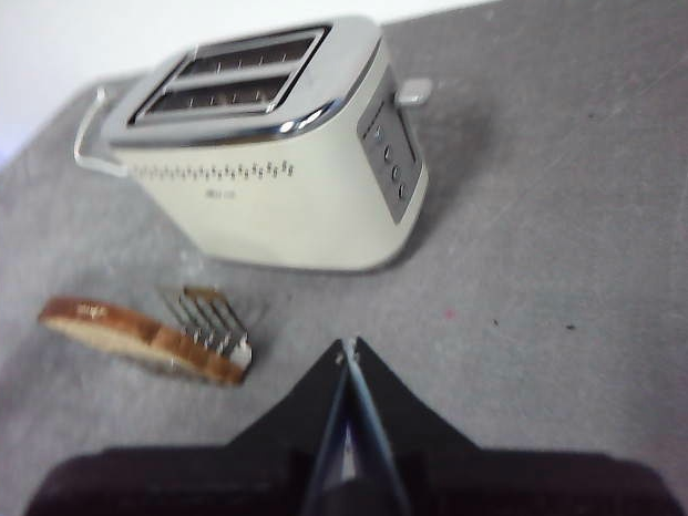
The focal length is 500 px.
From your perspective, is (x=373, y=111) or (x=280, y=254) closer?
(x=373, y=111)

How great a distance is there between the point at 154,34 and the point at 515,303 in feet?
2.884

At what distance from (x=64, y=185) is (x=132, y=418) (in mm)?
526

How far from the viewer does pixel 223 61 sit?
0.438 metres

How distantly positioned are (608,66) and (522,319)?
1.062 ft

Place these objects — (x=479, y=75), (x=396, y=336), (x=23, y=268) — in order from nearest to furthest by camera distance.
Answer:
(x=396, y=336)
(x=479, y=75)
(x=23, y=268)

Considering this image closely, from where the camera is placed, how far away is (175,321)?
52.4 cm

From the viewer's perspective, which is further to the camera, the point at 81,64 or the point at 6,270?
the point at 81,64

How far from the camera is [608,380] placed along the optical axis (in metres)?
0.334

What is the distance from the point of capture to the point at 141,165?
1.412ft

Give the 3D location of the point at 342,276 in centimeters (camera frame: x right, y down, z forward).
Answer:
(-0.1, 1.8, 47.9)

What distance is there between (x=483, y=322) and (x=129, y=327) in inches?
10.36

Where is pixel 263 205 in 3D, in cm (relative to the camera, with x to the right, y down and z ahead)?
(-6.7, -4.3, 41.1)

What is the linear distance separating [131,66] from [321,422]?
1.121 metres

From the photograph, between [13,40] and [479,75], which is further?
[13,40]

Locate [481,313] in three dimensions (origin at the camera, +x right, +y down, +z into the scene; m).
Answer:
(0.110, 0.045, 0.400)

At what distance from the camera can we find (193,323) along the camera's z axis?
1.663 feet

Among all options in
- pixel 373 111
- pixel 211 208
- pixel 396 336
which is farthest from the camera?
pixel 211 208

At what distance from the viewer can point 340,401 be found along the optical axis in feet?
0.335

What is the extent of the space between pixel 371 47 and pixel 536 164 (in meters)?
0.210

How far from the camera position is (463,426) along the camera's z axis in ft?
1.146

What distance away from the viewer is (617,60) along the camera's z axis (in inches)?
20.90

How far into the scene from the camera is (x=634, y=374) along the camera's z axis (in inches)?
12.99
